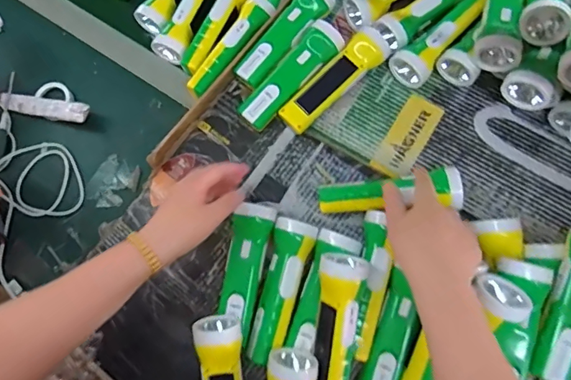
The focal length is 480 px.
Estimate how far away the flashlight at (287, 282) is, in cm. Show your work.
Edges: (297, 220), (261, 365)
Actual span ≈ 18.1 cm
Span in pixels = sqrt((297 - 261)^2 + (365 - 220)^2) = 149 px
Depth = focal length * actual span / span in pixels = 480 * 18.1 / 149 = 58.3 cm
